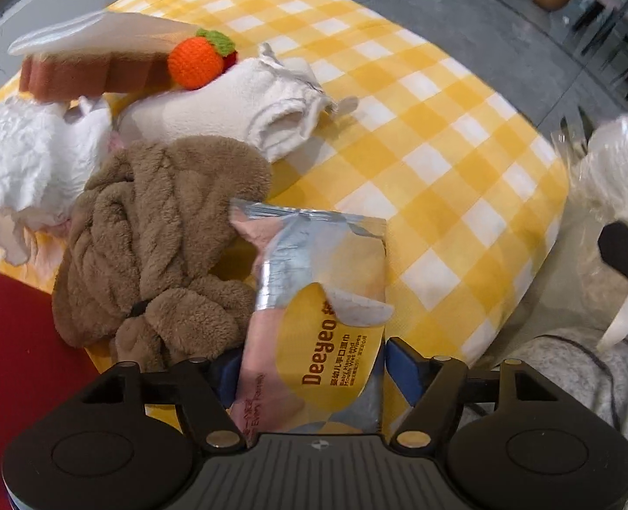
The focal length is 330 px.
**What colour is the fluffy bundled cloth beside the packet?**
Brown

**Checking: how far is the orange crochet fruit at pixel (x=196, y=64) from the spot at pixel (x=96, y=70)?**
About 7.0 centimeters

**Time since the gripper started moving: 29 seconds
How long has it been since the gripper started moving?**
It has been 29 seconds since the gripper started moving.

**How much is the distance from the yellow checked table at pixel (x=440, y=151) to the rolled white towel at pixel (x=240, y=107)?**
About 13.3 centimeters

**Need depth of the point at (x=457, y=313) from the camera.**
About 16.9 centimeters

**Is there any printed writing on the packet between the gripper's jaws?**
Yes, there is printed writing on the packet.

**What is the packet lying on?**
A checked tablecloth

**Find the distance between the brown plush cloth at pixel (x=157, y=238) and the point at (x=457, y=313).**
About 15.8 centimeters

